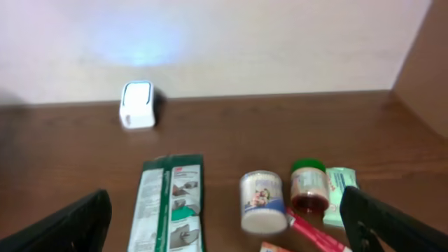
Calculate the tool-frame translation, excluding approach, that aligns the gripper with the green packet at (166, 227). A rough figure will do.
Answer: 10 cm to the left; 26 cm down
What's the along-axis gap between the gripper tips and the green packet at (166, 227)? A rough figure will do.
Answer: 21 cm
